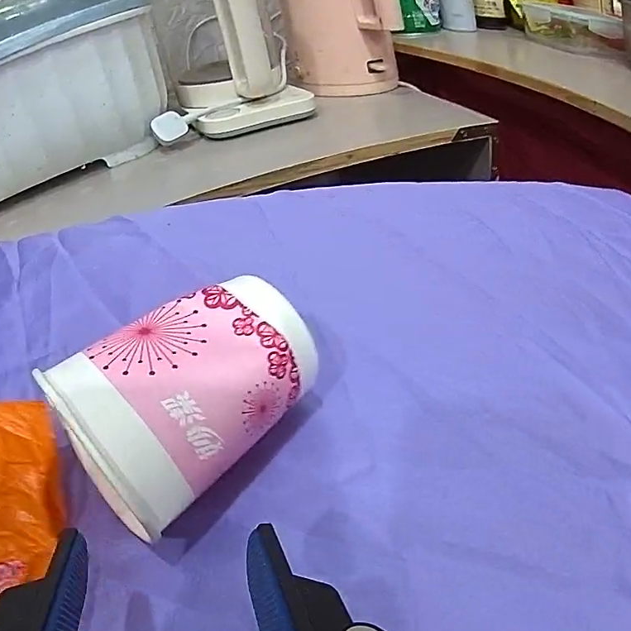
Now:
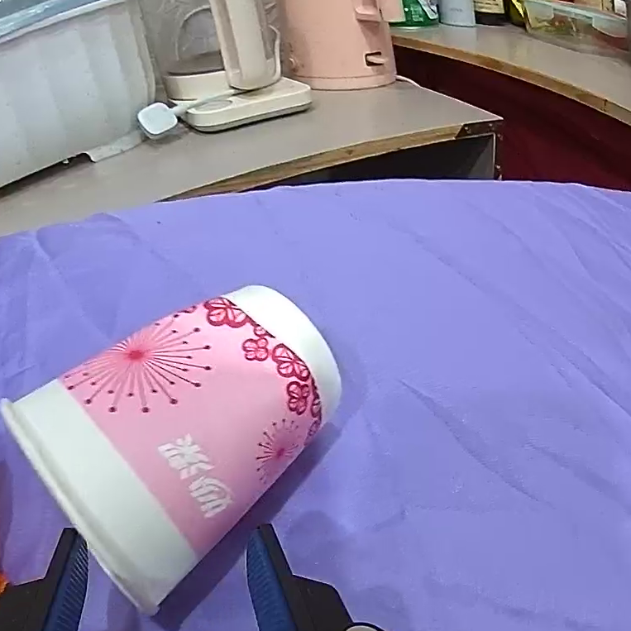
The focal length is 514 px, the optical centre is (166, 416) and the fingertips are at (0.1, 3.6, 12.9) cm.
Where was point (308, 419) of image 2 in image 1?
[287, 383]
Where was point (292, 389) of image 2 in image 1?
[272, 358]
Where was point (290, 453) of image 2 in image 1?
[273, 412]
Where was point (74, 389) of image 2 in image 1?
[94, 359]
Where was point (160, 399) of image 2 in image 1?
[164, 364]
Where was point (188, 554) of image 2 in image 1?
[186, 491]
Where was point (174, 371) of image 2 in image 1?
[176, 344]
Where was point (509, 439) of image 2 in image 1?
[470, 408]
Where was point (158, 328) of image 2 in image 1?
[164, 311]
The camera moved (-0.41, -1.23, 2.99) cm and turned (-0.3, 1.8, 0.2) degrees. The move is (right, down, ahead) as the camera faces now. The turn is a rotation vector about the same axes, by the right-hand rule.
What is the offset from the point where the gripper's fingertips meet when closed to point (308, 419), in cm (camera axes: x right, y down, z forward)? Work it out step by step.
Same point in image 1: (287, 383)
Lens distortion: small
With the camera's turn undone = (287, 383) rotated by (0.3, -1.8, -0.2) degrees = (270, 380)
Disparity in y = 380 - 419 = -39 px
Pixels from centre = 380 - 416 = -36 px
Depth = (focal length * move down - pixels from centre * move ahead) / disparity = (514 * (-1.23) - (-36) * 2.99) / (-39) = (-632.22 - (-107.64)) / (-39) = -524.58 / (-39) = 13.5 cm
Right of the camera = (x - centre x) * depth / focal length = (308 - 166) * 13.5 / 514 = 3.7 cm
Down from the camera = (y - centre y) * depth / focal length = (419 - 416) * 13.5 / 514 = 0.1 cm
Offset = (right, down, depth) - fingertips = (3.7, 0.1, 13.5) - (0.1, 3.6, 12.9) = (3.6, -3.5, 0.6) cm
Would closing now pinch that exact spot? no
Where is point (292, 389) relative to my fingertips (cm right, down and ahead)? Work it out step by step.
Same point in image 1: (272, 358)
Lens distortion: small
With the camera's turn undone = (272, 358) rotated by (0.3, -1.8, -0.2) degrees = (255, 355)
Disparity in x = 255 - 292 = -37 px
Pixels from centre = 255 - 166 = 89 px
Depth = (focal length * move right - pixels from centre * move ahead) / disparity = (514 * (-0.41) - 89 * 2.99) / (-37) = (-210.74 - 266.11) / (-37) = -476.85 / (-37) = 12.9 cm
Right of the camera = (x - centre x) * depth / focal length = (292 - 166) * 12.9 / 514 = 3.2 cm
Down from the camera = (y - centre y) * depth / focal length = (389 - 416) * 12.9 / 514 = -0.7 cm
Offset = (right, down, depth) - fingertips = (3.2, -0.7, 12.9) - (0.1, 3.6, 12.9) = (3.1, -4.3, 0.0) cm
Would closing now pinch that exact spot? no
